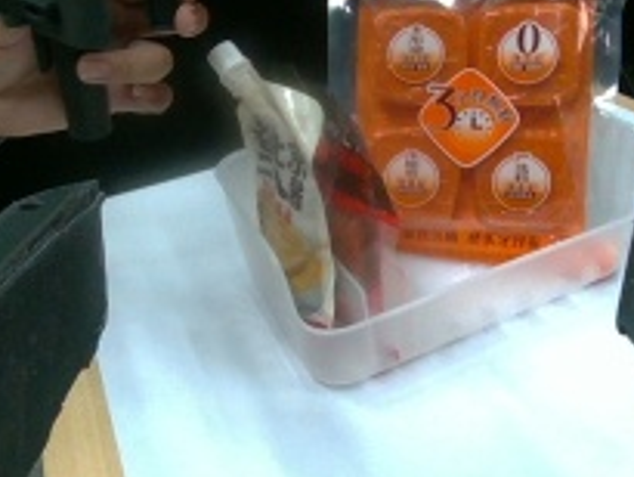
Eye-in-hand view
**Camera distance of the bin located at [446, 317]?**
Estimated at 0.376 metres.

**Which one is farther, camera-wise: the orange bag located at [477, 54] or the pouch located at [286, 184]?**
The orange bag is farther.

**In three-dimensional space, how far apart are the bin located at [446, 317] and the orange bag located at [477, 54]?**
Estimated: 0.164 metres.

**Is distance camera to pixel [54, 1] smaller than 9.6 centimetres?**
no

